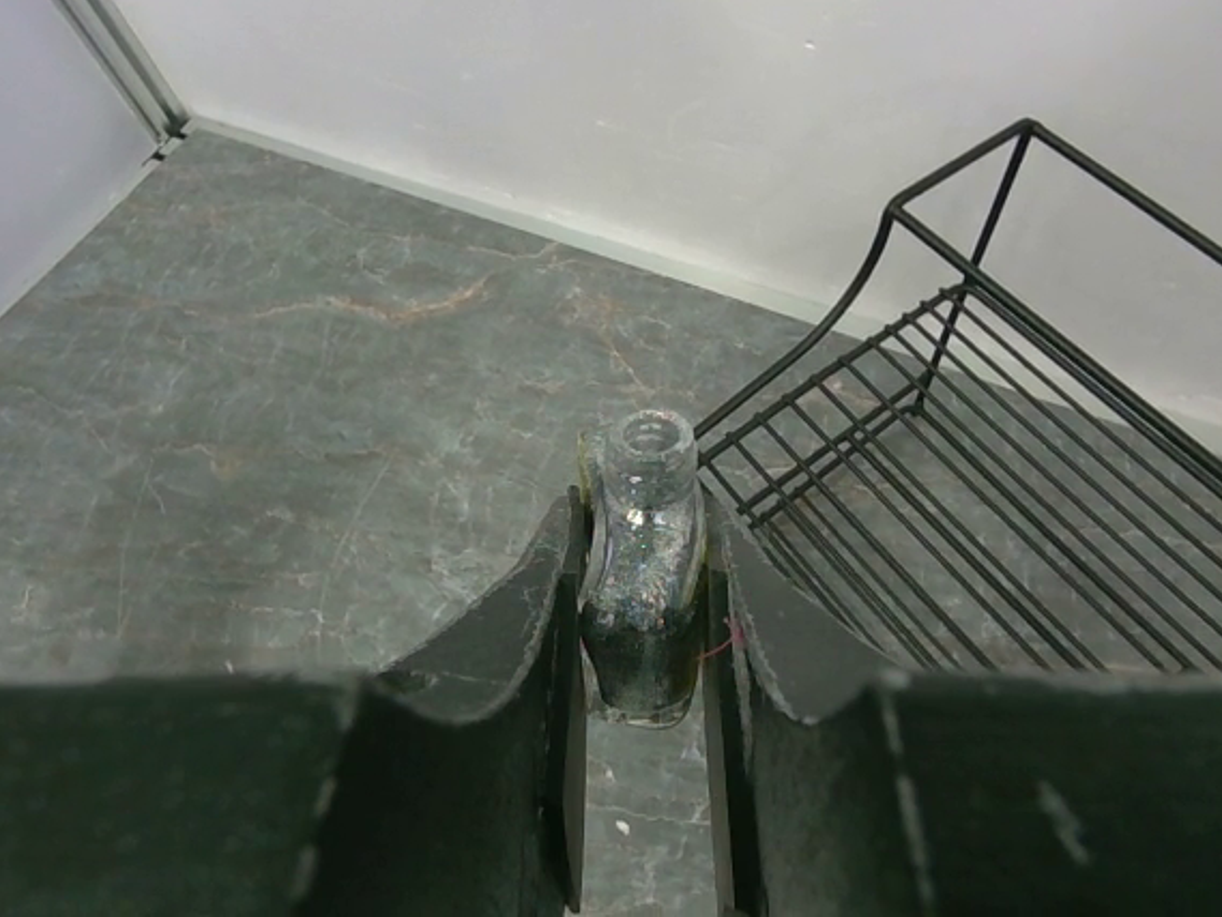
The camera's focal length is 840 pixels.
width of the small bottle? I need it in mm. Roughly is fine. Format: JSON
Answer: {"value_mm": 16}
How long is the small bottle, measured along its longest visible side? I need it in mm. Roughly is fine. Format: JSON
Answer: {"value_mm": 44}
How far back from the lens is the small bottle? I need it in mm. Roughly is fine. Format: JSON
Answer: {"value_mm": 111}
